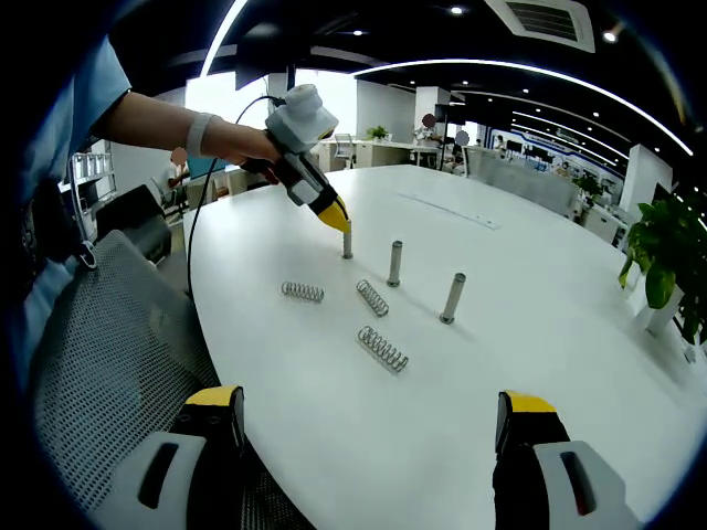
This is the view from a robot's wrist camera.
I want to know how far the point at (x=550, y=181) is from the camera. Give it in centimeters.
about 72.8 cm
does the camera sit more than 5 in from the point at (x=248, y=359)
yes
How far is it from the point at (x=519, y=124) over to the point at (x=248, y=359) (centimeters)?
about 617.9 cm
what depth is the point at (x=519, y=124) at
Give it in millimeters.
about 3554 mm
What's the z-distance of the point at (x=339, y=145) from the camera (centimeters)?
about 390.3 cm
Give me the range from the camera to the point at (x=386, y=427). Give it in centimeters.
about 15.2 cm
